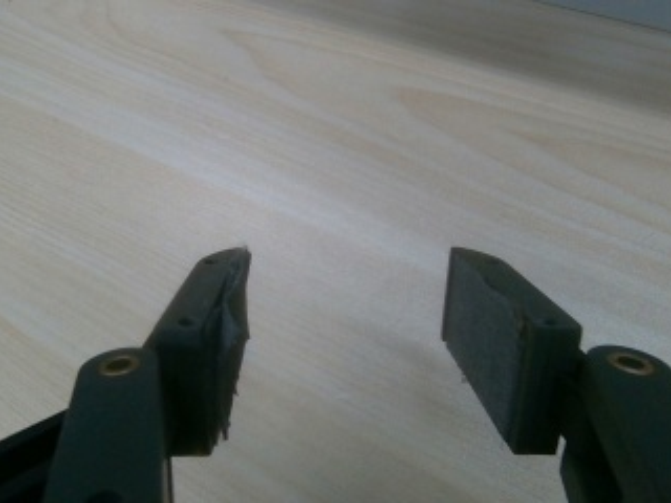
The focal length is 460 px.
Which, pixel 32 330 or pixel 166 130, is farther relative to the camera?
pixel 166 130

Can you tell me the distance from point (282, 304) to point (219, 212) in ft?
0.145

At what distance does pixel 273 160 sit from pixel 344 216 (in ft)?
0.123

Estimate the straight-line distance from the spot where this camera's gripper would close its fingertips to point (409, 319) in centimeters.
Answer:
4.7

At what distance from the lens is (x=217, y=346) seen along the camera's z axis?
74mm

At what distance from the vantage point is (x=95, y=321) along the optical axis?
16.0 cm

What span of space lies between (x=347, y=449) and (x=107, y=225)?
4.80 inches

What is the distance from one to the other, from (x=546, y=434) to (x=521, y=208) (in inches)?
3.82

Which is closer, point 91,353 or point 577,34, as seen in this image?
point 91,353

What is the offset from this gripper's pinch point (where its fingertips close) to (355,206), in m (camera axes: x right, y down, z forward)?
(0.006, -0.023, 0.053)

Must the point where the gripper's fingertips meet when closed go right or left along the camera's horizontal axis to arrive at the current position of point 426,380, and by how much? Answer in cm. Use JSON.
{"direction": "right", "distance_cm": 2.7}

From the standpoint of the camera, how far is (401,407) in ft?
0.463

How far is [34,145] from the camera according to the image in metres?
0.191

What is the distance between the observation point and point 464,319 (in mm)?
98

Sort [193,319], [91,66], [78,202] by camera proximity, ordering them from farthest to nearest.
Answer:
[91,66] → [78,202] → [193,319]

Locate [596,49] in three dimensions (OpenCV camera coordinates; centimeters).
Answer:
(9.7, -7.6, 17.6)

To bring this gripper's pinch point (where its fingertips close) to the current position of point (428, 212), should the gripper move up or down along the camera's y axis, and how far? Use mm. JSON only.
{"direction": "up", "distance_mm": 20}

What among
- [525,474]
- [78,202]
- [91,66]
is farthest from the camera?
[91,66]

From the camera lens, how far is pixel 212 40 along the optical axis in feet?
0.656

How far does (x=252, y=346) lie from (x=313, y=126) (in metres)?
0.088

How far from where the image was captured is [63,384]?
6.04 inches

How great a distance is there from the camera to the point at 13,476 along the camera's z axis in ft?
0.187

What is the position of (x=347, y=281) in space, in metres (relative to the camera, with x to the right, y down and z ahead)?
(0.004, 0.010, 0.156)

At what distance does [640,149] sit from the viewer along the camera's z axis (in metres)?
0.161

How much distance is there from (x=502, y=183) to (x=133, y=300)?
0.138m

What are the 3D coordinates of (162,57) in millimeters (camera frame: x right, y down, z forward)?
(-78, -88, 200)
